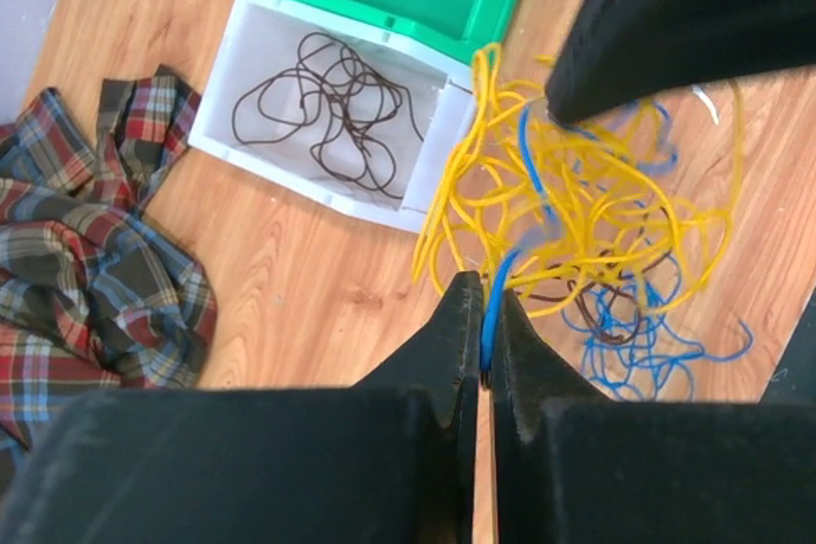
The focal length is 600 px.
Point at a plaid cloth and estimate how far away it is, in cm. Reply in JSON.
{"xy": [74, 313], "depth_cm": 50.3}
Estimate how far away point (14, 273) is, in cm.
50.6
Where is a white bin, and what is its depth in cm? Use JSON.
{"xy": [271, 21], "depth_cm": 43.6}
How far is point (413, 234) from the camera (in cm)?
46.3
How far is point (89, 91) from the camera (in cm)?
56.0
